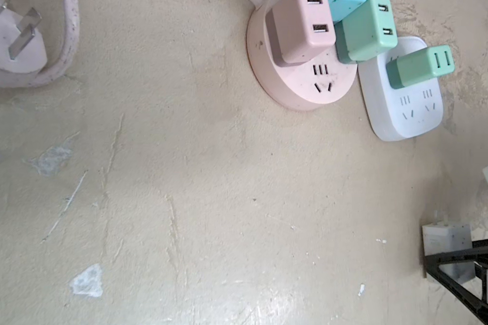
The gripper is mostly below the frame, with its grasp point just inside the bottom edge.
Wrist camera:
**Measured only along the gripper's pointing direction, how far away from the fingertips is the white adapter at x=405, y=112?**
24.0 centimeters

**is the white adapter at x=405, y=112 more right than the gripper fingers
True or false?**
true

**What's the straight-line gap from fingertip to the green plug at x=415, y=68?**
25.5 centimeters

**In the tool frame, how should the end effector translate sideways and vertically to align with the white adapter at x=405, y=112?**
right: 12.5 centimeters, down: 3.9 centimeters

